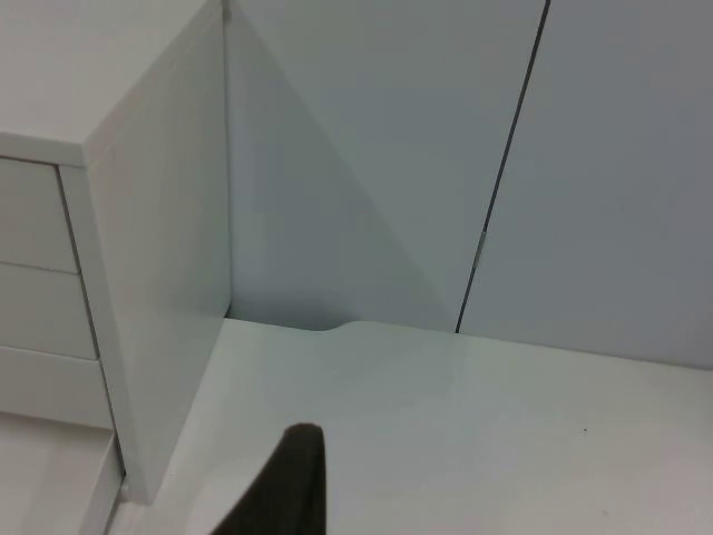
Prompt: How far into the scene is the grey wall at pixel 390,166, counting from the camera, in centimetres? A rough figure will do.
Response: The depth is 63 cm.

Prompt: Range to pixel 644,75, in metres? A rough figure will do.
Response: That's 0.55 m.

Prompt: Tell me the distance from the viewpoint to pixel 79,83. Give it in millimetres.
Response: Maybe 393 mm.

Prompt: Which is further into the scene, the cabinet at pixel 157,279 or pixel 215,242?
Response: Pixel 215,242 lies farther out.

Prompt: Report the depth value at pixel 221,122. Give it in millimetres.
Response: Its depth is about 598 mm.

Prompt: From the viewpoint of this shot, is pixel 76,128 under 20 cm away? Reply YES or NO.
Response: NO

